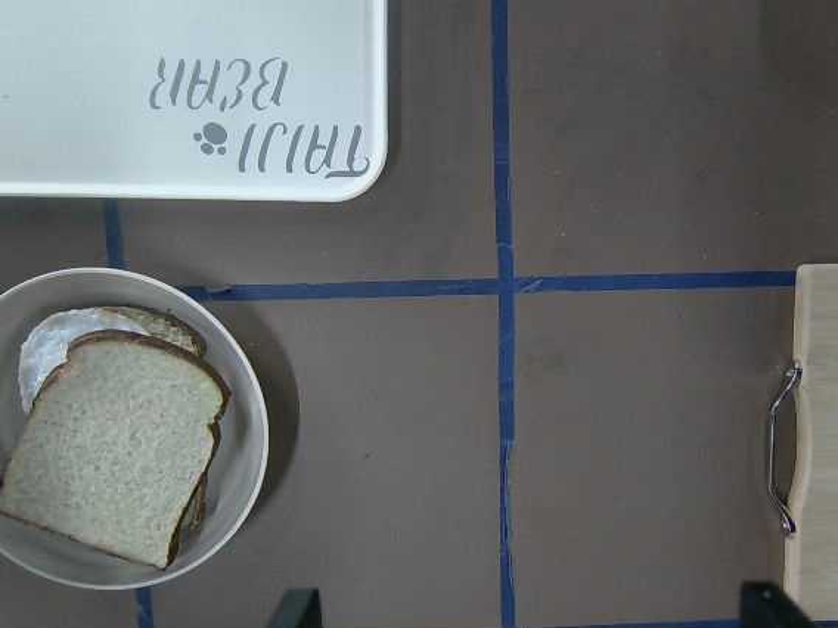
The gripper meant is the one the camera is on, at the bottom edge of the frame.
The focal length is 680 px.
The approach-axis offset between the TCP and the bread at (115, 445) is 24 cm.
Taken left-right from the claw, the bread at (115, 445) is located 23 cm to the left.
